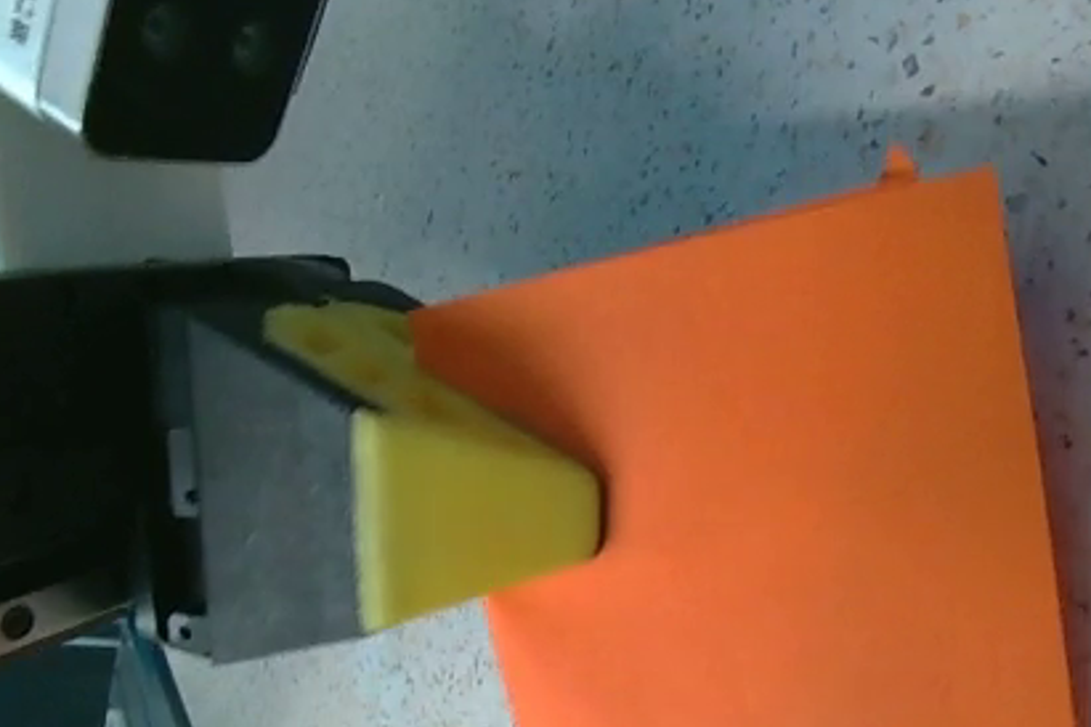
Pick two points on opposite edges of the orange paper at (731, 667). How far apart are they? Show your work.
Real span ≈ 9.0 cm
Edge pixels: (509, 695), (1060, 626)
Span in the image = √((1060 - 509)² + (695 - 626)²) = 555 px
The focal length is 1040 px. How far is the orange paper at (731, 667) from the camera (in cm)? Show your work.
Distance from the camera = focal length × real span / span in the image = 1040 × 9.0 / 555 = 16.9 cm
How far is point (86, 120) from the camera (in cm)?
14.9
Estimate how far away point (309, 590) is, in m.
0.160
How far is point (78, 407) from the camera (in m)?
0.163
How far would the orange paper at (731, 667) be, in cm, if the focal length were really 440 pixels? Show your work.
Distance from the camera = focal length × real span / span in the image = 440 × 9.0 / 555 = 7.1 cm
